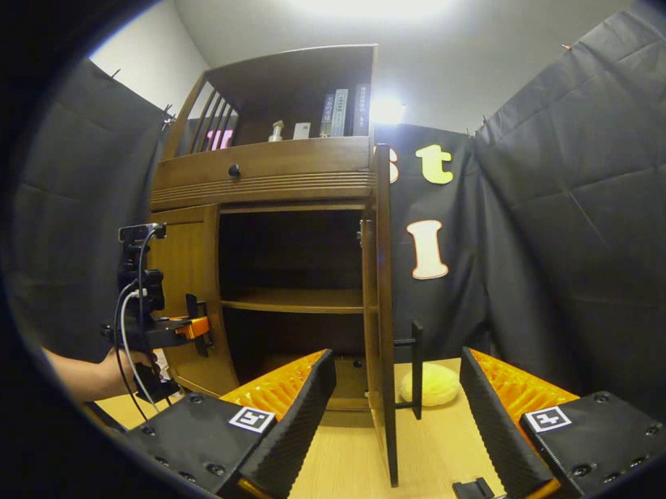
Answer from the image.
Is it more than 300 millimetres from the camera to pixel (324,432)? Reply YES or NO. YES
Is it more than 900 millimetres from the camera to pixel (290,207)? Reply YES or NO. NO
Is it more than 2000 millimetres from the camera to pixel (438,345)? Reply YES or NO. NO
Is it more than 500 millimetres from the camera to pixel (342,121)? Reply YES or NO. YES
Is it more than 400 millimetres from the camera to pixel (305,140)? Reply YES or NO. YES
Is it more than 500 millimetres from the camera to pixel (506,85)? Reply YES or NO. YES
